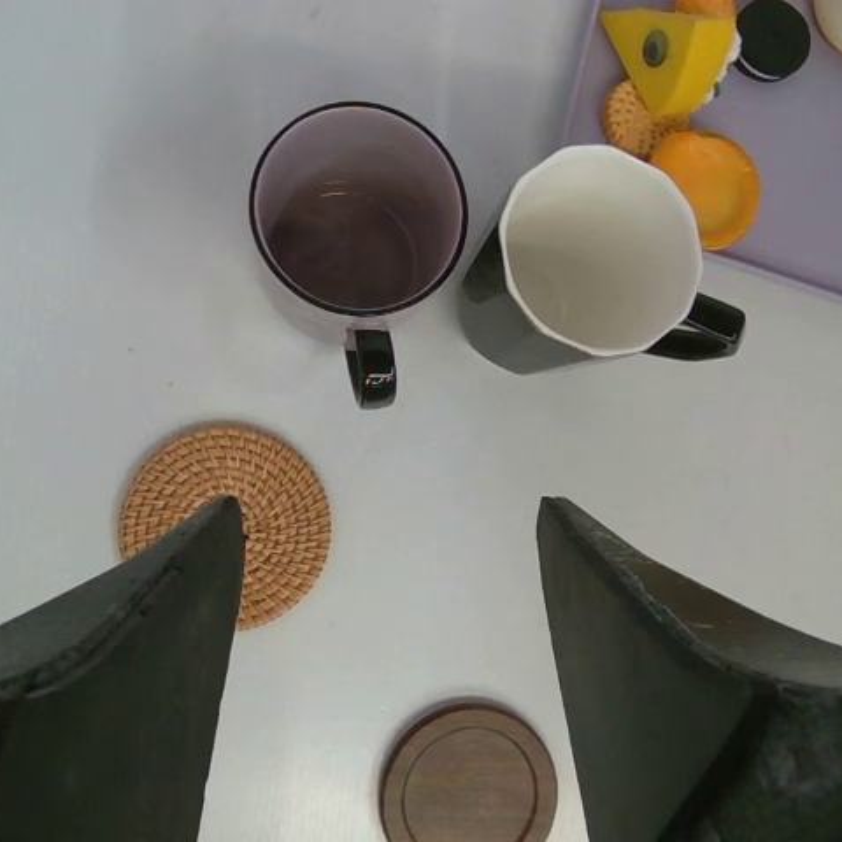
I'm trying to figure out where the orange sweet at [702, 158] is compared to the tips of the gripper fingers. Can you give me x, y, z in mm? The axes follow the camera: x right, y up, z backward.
(162, 157, -245)

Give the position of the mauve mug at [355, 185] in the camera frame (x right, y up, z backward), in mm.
(-21, 118, -372)

